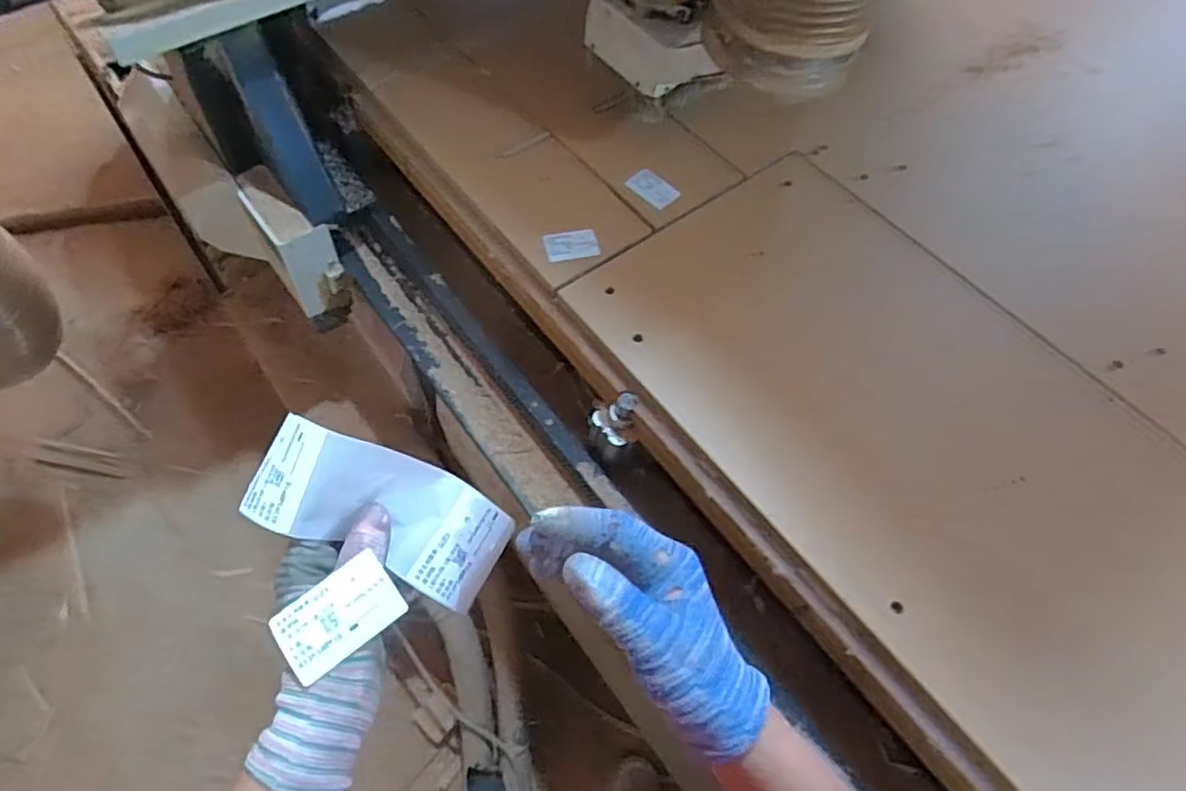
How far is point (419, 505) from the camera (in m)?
0.350
